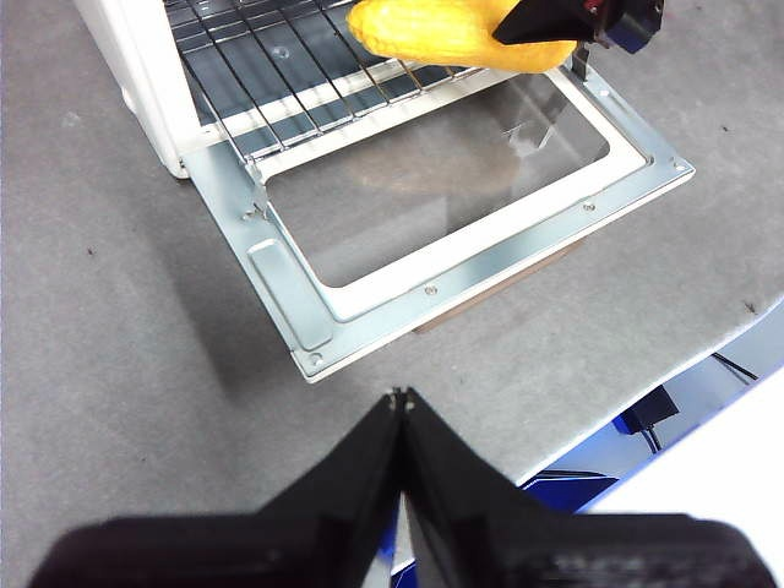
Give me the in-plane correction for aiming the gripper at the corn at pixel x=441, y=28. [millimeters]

22 to the right / 102 up

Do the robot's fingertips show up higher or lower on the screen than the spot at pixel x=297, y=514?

higher

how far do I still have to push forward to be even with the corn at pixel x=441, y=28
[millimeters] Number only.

245

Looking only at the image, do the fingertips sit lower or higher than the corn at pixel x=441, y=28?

lower

